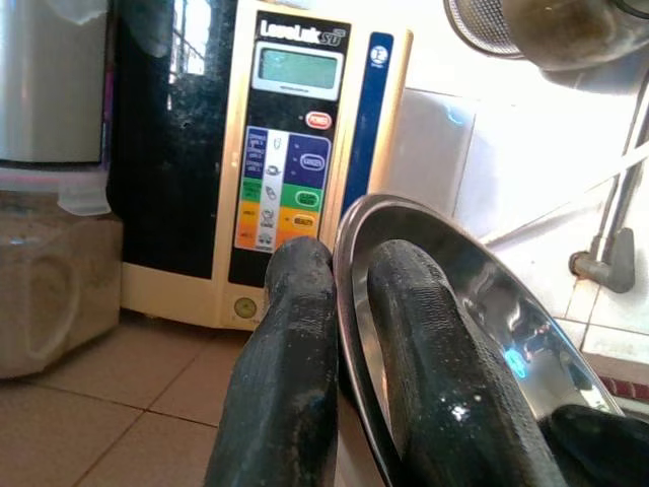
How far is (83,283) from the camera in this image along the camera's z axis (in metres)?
0.302

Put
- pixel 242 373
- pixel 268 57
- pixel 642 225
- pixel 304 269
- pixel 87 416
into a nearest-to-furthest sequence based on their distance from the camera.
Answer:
pixel 242 373
pixel 304 269
pixel 87 416
pixel 268 57
pixel 642 225

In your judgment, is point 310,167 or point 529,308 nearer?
point 529,308

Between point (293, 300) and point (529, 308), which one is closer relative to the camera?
point (293, 300)

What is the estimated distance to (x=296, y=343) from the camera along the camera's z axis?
63 millimetres

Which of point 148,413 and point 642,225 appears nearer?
point 148,413

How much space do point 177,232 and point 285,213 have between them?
0.313ft

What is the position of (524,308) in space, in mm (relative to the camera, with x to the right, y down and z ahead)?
(104, 35, 211)

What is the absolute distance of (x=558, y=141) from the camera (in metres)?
0.479

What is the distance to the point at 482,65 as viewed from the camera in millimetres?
474

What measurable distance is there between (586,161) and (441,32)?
0.230m

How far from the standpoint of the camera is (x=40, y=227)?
26.5 cm

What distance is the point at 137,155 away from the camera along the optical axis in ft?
1.121

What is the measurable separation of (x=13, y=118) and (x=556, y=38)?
0.451m

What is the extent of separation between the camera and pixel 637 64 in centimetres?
45.9

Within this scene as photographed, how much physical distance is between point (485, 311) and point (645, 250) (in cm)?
40.8

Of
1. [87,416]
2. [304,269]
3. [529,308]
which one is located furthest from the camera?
[87,416]

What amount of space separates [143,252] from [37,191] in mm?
103

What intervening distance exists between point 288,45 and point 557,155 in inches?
13.83

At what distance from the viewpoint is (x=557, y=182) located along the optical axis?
0.485m

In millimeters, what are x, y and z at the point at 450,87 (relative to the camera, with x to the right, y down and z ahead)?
(148, -185, 481)

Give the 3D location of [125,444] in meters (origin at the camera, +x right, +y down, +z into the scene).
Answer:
(-0.124, 0.125, 0.249)

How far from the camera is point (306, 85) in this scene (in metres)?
0.320
